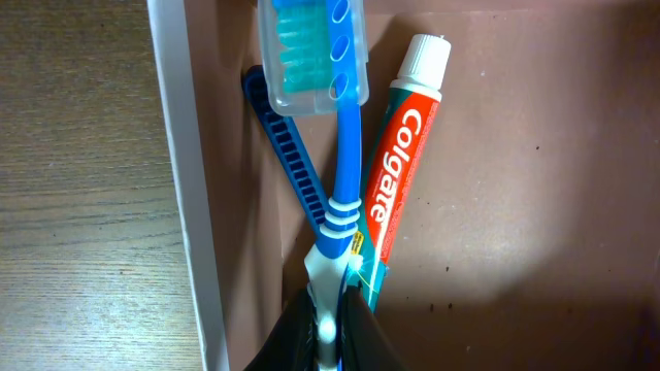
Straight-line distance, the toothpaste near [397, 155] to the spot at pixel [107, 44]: 14.2 cm.
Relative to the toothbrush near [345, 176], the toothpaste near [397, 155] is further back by 4.9 cm.
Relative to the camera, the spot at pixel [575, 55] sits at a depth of 14.3 cm.
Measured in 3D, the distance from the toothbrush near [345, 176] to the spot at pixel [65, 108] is 15.7 cm.
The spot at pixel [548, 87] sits 14.7 cm from the camera.
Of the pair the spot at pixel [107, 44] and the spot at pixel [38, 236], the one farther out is the spot at pixel [38, 236].
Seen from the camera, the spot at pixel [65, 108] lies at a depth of 16.2 cm.
